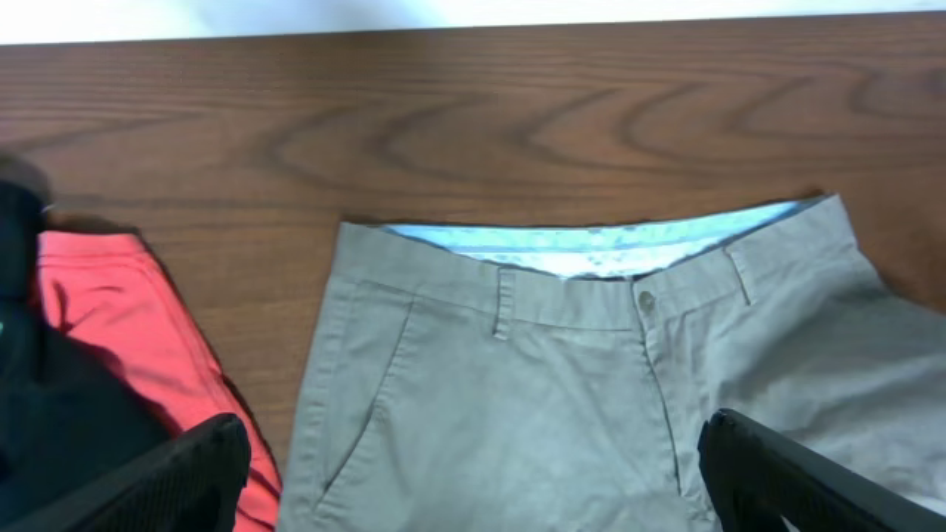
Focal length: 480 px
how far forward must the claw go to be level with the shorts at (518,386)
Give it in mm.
206 mm
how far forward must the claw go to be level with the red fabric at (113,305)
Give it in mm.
194 mm
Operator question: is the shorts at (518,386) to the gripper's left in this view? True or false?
false
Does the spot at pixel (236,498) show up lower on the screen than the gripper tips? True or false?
true
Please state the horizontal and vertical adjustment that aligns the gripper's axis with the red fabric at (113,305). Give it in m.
left 0.24 m; down 0.09 m
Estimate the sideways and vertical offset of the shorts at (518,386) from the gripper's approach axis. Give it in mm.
right 30 mm; down 160 mm
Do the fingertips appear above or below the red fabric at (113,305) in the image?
below
